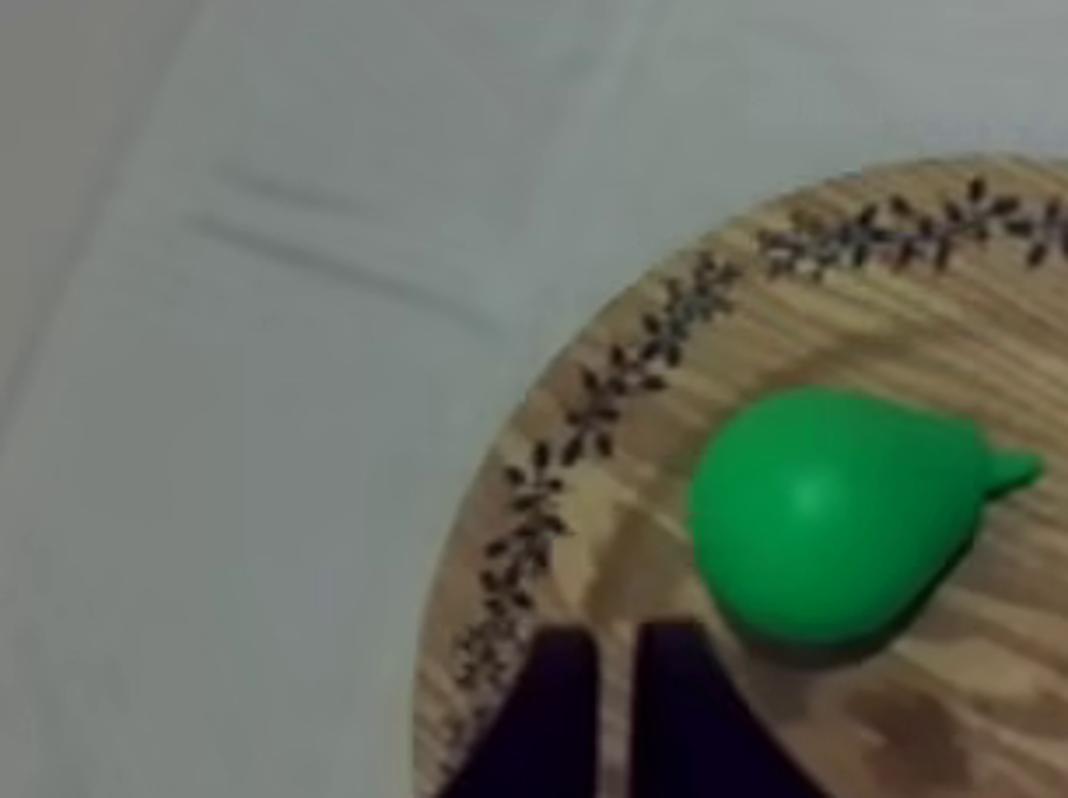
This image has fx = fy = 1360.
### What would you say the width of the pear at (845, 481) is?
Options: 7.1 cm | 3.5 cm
7.1 cm

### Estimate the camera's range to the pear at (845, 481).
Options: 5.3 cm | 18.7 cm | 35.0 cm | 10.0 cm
35.0 cm

